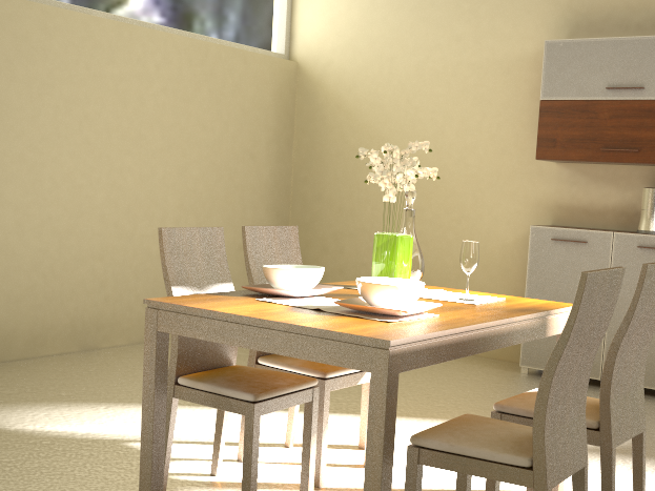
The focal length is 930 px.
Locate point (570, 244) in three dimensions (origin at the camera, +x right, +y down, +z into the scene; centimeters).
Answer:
(160, -1, 607)

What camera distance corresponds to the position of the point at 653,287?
309 centimetres

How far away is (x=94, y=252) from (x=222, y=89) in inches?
66.0

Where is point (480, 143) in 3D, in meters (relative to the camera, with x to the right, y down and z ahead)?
(1.13, -0.75, 6.84)

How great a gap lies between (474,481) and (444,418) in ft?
3.45

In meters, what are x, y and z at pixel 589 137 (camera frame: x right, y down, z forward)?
(1.69, -0.70, 5.99)

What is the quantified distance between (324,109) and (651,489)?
4.58 m

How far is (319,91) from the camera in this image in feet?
25.3

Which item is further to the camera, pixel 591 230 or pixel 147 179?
pixel 147 179

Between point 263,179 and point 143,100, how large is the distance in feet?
4.55

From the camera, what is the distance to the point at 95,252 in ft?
20.7

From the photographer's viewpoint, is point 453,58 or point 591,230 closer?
point 591,230

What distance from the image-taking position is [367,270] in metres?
7.46

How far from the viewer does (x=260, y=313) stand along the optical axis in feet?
9.76

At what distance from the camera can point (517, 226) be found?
21.9 feet

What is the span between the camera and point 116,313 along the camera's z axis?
21.3 feet

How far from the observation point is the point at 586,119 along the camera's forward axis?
236 inches

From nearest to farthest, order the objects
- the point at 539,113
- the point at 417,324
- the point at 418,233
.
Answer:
the point at 417,324 < the point at 539,113 < the point at 418,233

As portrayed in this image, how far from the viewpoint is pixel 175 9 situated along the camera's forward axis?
686cm

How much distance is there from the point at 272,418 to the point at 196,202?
8.71 ft

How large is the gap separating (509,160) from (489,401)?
202 cm

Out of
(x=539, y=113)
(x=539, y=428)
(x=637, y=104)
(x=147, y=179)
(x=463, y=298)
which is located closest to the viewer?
(x=539, y=428)

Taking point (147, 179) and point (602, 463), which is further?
point (147, 179)
